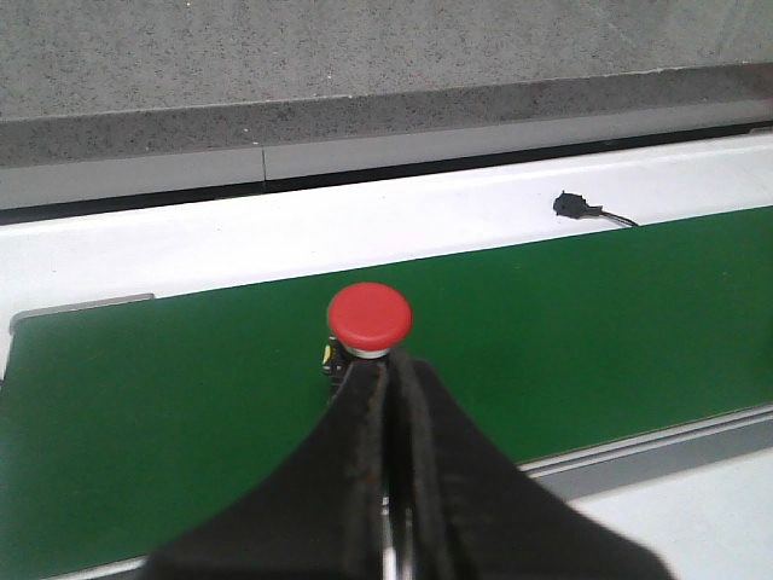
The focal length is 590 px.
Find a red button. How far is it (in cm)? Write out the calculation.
Location: (368, 314)
Endpoints: (327, 317), (411, 317)
Apparent span = 411 - 327 = 84 px
Real span ≈ 3.5 cm
Depth = focal length · real span / apparent span = 590 · 3.5 / 84 = 24.6 cm
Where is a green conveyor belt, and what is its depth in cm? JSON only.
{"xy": [146, 411], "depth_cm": 31.0}
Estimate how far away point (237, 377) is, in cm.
32.7
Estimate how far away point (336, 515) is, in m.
0.07
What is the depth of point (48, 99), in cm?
44.9
